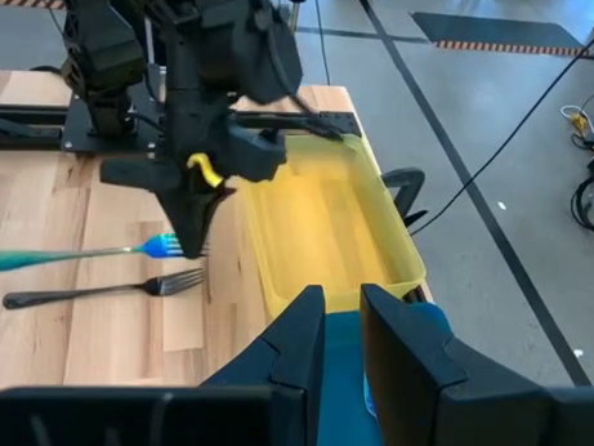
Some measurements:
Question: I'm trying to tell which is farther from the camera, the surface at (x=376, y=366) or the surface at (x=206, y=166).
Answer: The surface at (x=206, y=166).

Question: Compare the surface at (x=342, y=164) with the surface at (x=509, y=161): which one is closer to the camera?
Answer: The surface at (x=342, y=164).

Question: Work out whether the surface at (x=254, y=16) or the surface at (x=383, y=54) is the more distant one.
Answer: The surface at (x=383, y=54).

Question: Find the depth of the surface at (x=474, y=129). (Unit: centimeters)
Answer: 225.7 centimetres.

